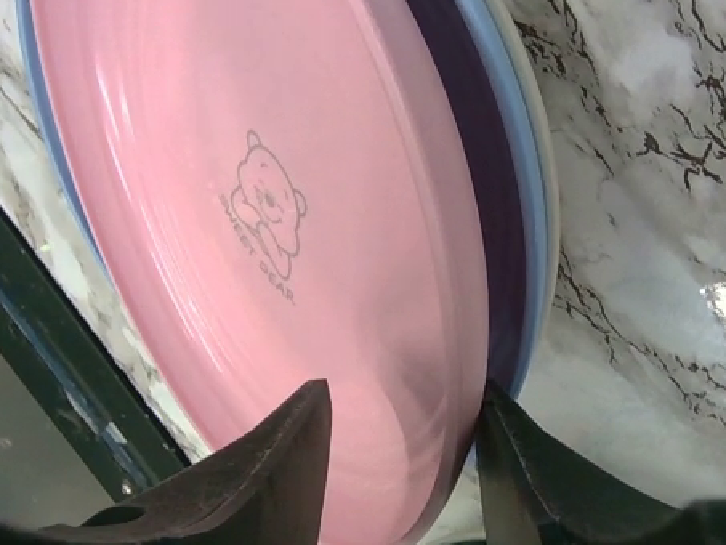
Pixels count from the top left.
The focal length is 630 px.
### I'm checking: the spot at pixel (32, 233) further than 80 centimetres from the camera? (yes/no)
No

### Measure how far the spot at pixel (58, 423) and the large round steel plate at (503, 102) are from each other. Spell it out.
Not in view

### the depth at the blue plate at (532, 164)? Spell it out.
Twelve centimetres

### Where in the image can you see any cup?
Not in frame

